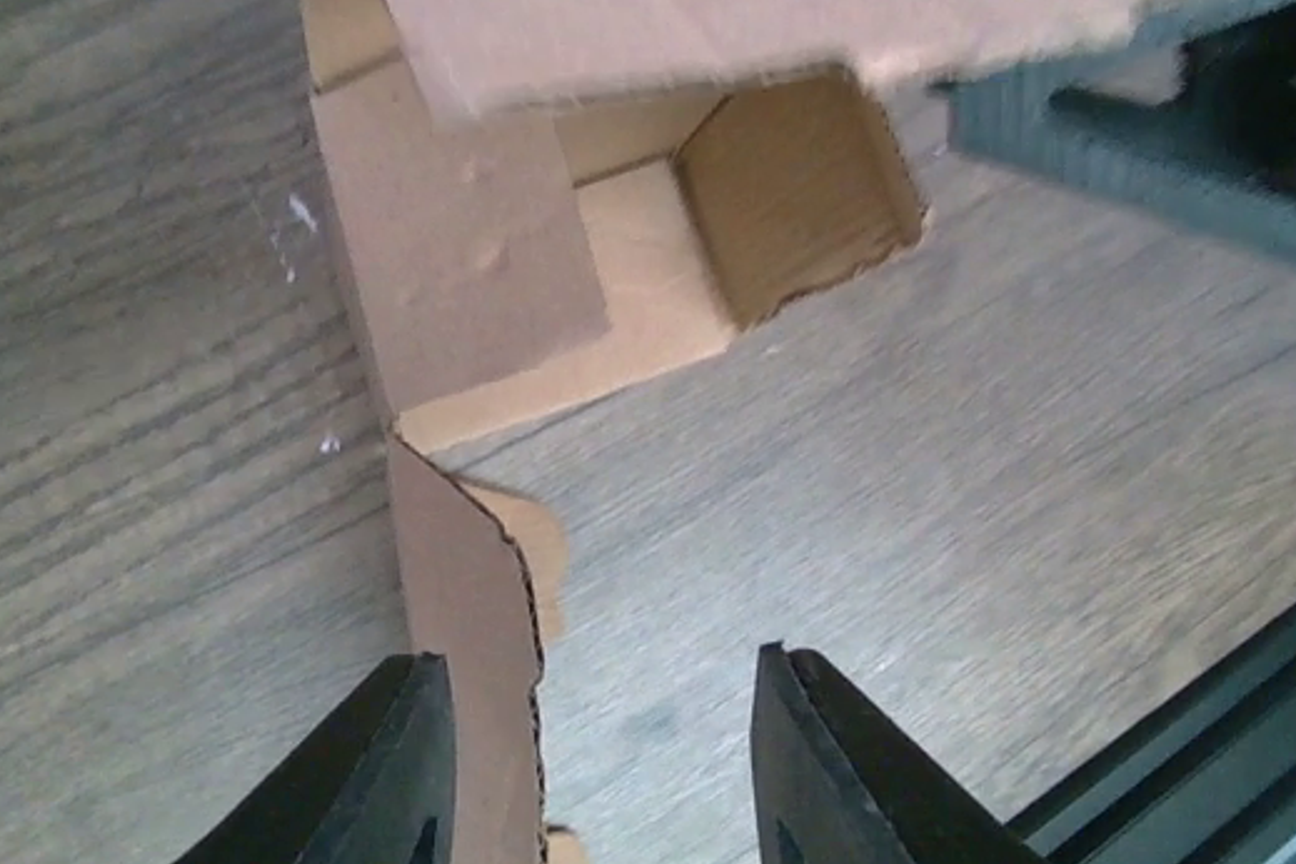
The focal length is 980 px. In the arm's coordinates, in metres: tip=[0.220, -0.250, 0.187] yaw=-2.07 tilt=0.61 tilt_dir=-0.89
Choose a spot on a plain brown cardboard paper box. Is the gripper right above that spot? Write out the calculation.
Plain brown cardboard paper box: pixel (620, 11)
Where the gripper would land: (541, 648)
Gap right in the image ≈ -0.004 m
Gap up in the image ≈ 0.060 m
Image right, in the arm's axes = (cos(yaw), sin(yaw)) = (cos(-2.07), sin(-2.07)) = (-0.479, -0.878)
Image up, in the arm's axes = (-sin(yaw), cos(yaw)) = (0.878, -0.479)
Move = gap right · image right + gap up · image up = -0.004 · (-0.479, -0.878) + 0.060 · (0.878, -0.479) = (0.055, -0.025) m
Goal = tip + move = (0.220, -0.250) + (0.055, -0.025) = (0.275, -0.275) m
Distance to move = √(0.055² + (-0.025)²) = 0.060 m
Lined up (within 0.02 m)? 0.060 ≥ 0.02, so no
